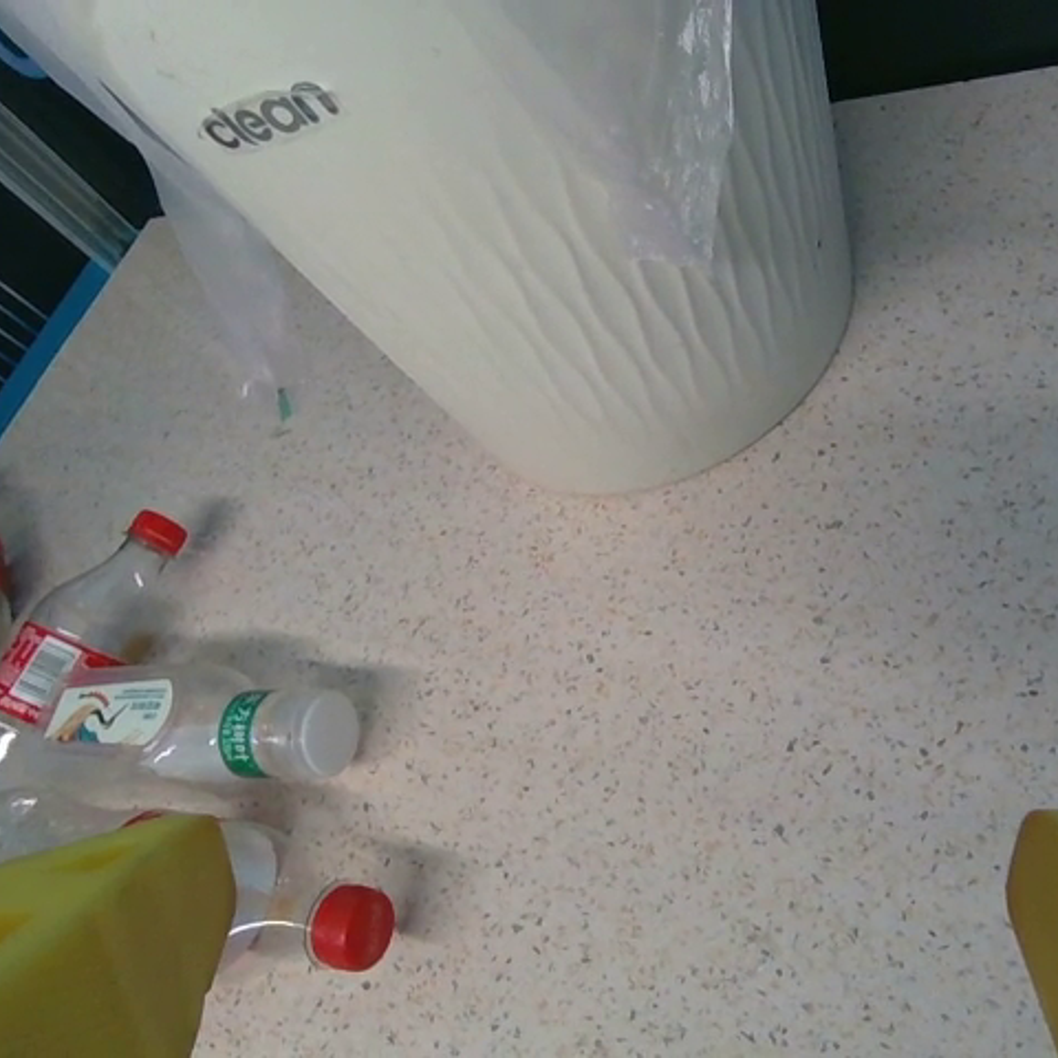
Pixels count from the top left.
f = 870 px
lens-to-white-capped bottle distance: 38.3 cm
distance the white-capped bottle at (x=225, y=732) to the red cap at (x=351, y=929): 11.5 cm
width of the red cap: 3.4 cm
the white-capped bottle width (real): 5.5 cm
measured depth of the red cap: 31.8 cm
